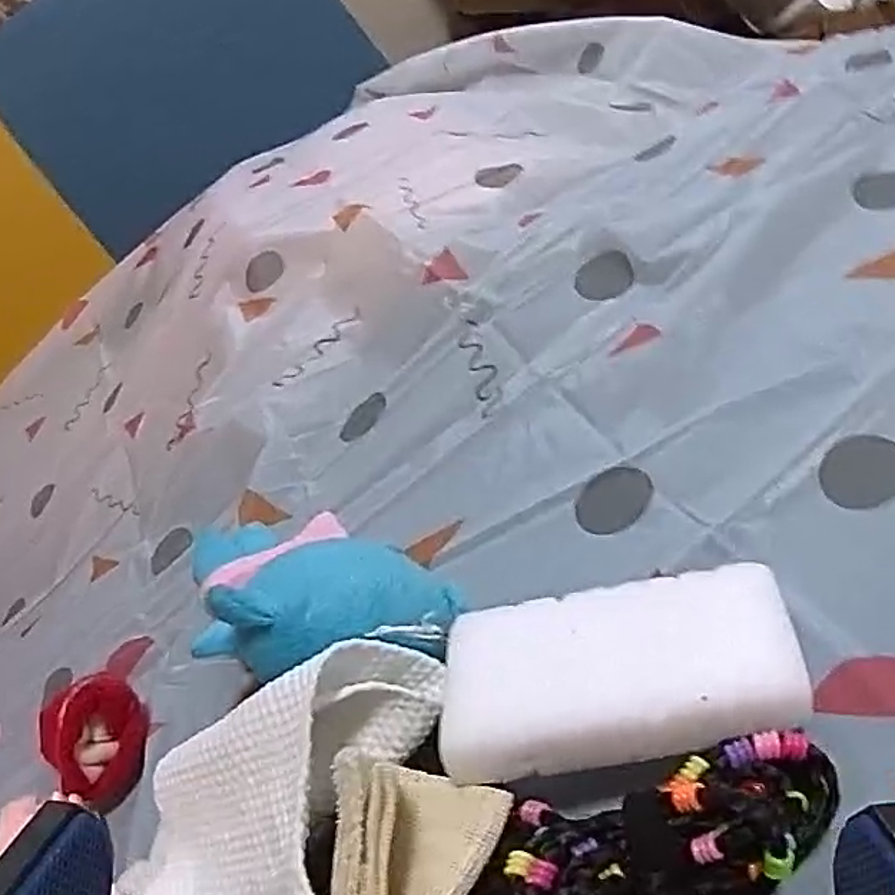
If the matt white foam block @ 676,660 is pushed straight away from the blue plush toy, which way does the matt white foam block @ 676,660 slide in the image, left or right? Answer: right
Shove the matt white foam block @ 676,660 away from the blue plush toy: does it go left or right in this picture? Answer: right
